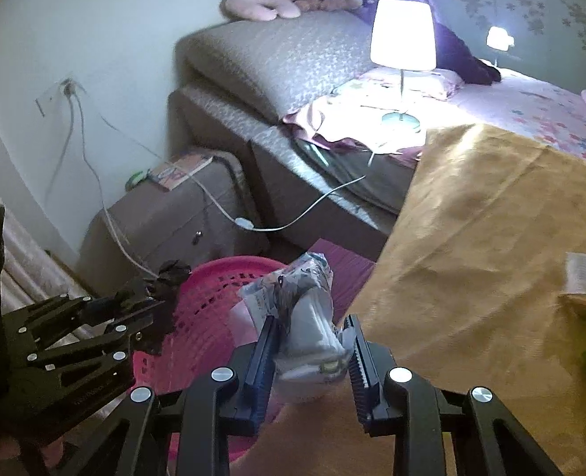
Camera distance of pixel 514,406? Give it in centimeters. about 8.0cm
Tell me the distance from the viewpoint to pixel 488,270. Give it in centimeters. about 13.9cm
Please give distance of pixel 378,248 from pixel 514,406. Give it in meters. about 0.616m
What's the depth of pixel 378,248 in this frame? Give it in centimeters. about 68.3cm
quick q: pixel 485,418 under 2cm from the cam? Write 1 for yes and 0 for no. 0
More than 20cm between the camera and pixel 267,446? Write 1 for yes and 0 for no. 0
